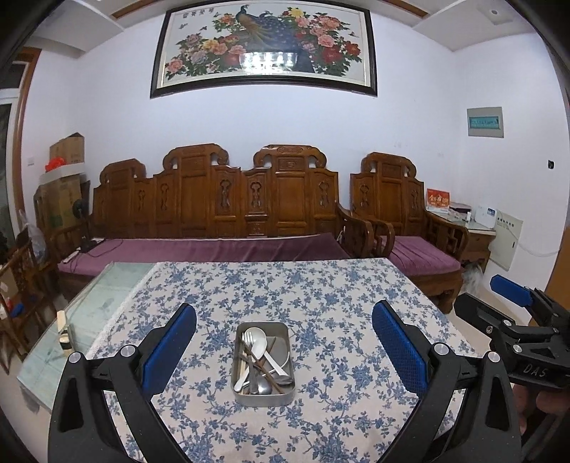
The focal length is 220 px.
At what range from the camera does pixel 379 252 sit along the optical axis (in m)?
1.14

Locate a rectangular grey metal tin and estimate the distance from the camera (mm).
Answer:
[265,400], 330 mm

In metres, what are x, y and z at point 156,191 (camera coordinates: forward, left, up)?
(1.453, 0.985, 0.393)

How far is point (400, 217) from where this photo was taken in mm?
1608

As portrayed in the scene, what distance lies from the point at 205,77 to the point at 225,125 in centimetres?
46.2

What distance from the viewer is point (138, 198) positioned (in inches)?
56.87

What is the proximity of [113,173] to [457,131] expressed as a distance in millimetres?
3201

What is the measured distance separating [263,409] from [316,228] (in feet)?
4.37

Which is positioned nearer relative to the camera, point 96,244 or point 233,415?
point 233,415

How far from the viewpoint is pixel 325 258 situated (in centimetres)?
122.3

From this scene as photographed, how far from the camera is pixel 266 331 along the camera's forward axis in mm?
524

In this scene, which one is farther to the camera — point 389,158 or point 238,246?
point 389,158

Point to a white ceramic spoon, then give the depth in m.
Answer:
[259,344], 0.476 m

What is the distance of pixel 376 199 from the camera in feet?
5.18

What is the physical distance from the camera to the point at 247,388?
0.38 meters

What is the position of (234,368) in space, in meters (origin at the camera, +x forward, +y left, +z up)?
(0.392, 0.105, -0.262)

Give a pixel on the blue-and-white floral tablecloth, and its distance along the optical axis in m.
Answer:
(321, 303), 0.674 m

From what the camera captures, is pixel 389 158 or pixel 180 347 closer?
pixel 180 347

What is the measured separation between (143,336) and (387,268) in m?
0.95

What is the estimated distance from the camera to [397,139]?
4.884 ft
